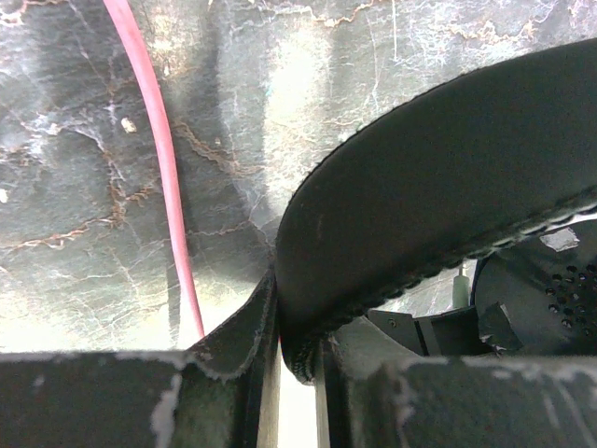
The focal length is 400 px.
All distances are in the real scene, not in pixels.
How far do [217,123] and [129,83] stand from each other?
0.078 ft

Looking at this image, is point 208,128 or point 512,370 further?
point 208,128

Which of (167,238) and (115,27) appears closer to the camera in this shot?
(115,27)

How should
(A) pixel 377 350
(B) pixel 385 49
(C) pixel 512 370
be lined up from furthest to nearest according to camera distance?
(B) pixel 385 49 > (A) pixel 377 350 > (C) pixel 512 370

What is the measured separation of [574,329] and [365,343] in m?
0.125

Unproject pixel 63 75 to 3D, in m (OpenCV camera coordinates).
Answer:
(-0.048, -0.031, 0.083)

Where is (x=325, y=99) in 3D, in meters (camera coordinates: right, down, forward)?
(0.008, -0.037, 0.120)

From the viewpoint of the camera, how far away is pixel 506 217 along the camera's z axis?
0.063 meters

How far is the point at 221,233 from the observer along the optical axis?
0.127 metres

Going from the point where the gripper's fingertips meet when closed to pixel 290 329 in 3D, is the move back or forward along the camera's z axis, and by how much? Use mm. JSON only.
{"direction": "back", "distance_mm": 55}

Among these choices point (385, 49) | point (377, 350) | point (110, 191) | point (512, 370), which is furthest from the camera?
point (385, 49)

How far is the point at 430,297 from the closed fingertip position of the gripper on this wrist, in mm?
114

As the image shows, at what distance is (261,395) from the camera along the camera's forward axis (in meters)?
0.068

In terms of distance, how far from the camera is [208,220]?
0.122 metres

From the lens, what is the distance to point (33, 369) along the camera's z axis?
0.033m

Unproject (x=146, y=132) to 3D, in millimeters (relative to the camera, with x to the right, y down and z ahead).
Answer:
(-37, -22, 98)

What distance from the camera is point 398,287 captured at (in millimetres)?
72

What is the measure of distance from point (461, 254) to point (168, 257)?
0.087m

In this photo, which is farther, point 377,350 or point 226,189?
point 226,189

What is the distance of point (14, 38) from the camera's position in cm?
7.6

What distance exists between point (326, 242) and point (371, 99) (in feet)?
0.214

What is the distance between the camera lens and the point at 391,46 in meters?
0.122

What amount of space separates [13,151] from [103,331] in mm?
62

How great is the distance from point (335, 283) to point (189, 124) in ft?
0.183

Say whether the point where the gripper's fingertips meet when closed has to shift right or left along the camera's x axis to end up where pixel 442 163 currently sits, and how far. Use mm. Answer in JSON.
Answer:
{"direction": "right", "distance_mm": 26}

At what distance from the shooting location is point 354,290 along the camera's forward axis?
0.076 meters

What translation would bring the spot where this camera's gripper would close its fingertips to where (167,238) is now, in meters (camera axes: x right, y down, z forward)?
(-0.038, -0.015, -0.031)
